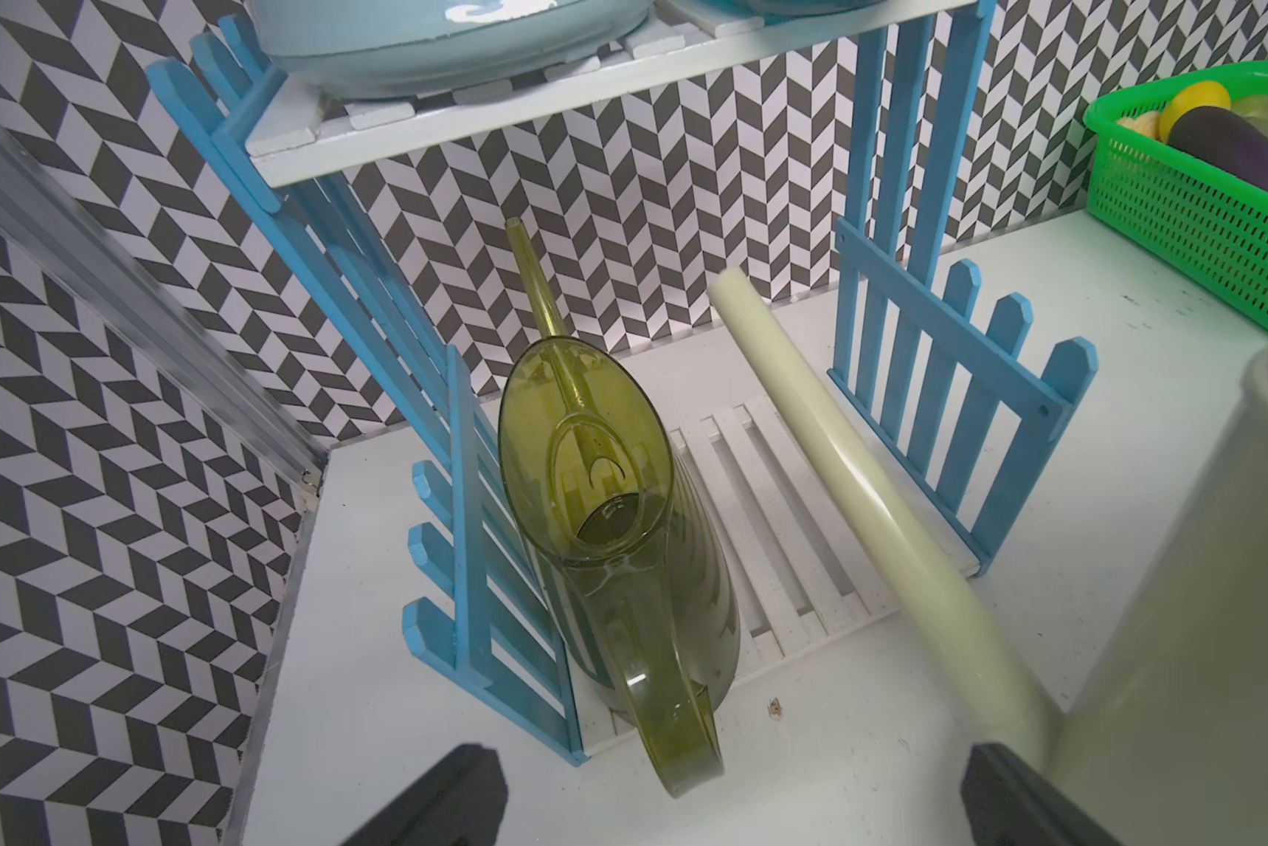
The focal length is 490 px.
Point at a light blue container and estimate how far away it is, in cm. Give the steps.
Position in the image: (364, 47)
Edge pixels: (262, 49), (597, 49)
Apparent size = 597 - 262 = 335 px
Real size ~ 8.7 cm
Distance from the camera = focal length * real size / apparent size = 490 * 8.7 / 335 = 12.7 cm
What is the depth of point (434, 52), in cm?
12.2
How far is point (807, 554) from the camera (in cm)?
36.0
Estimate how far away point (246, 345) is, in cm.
44.9
